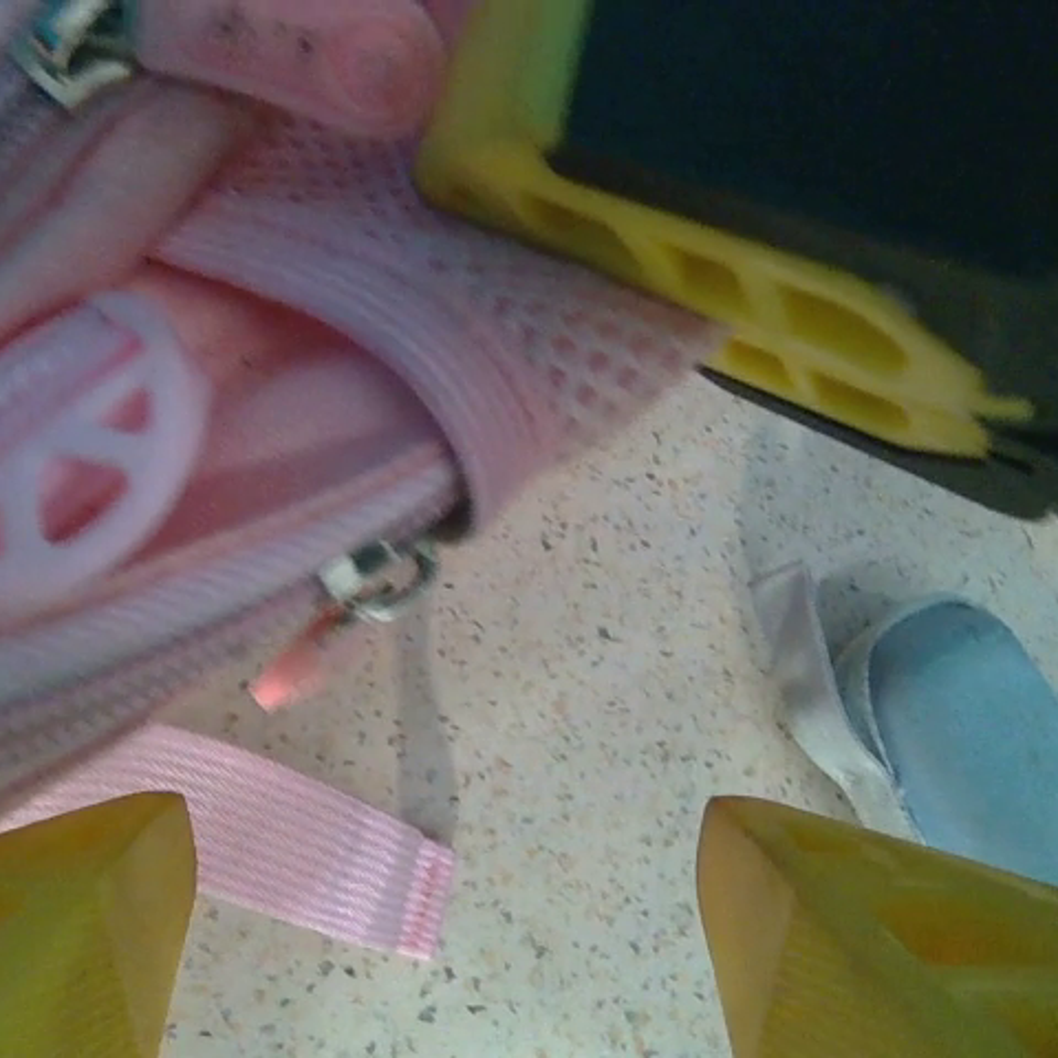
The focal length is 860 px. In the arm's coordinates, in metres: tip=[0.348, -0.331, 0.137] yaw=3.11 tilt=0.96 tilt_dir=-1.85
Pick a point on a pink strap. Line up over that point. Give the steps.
Pink strap: pixel (322, 849)
Going straight down, the gripper lands at: (275, 888)
Gap right in the image ≈ 0.010 m
Gap up in the image ≈ 0.008 m
Image right, in the arm's axes = (cos(yaw), sin(yaw)) = (cos(3.11), sin(3.11)) = (-1.000, 0.032)
Image up, in the arm's axes = (-sin(yaw), cos(yaw)) = (-0.032, -1.000)
Move = gap right × image right + gap up × image up = 0.010 × (-1.000, 0.032) + 0.008 × (-0.032, -1.000) = (-0.010, -0.008) m
Target = tip + move = (0.348, -0.331) + (-0.010, -0.008) = (0.338, -0.339) m
Distance to move = √((-0.010)² + (-0.008)²) = 0.013 m
Lined up before moving (within 0.02 m)? 0.013 < 0.02, so yes
